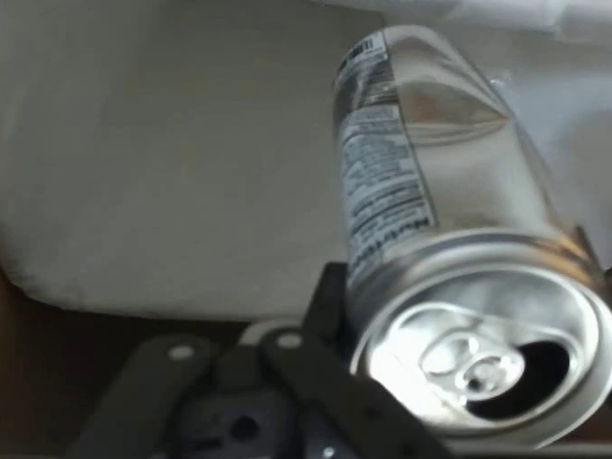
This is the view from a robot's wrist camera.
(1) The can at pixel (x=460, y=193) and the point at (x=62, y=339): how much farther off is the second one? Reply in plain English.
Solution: Just about 30 centimetres.
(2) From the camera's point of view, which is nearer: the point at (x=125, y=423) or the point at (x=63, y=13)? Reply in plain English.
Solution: Pretty sure it's the point at (x=125, y=423).
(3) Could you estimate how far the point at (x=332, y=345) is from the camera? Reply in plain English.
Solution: Approximately 13 centimetres.
